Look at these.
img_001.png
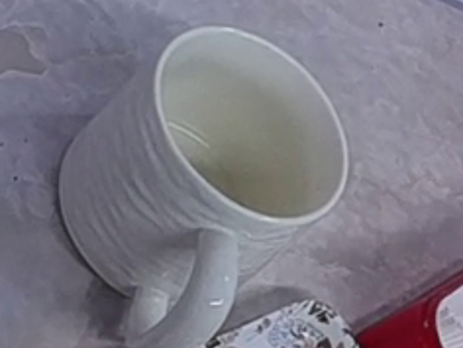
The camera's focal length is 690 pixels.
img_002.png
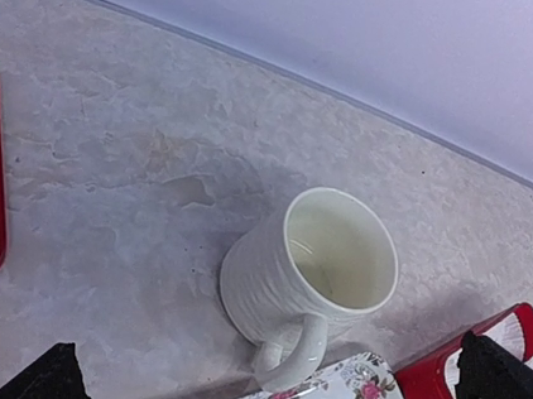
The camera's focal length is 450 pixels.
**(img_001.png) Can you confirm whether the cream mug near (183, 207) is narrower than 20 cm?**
yes

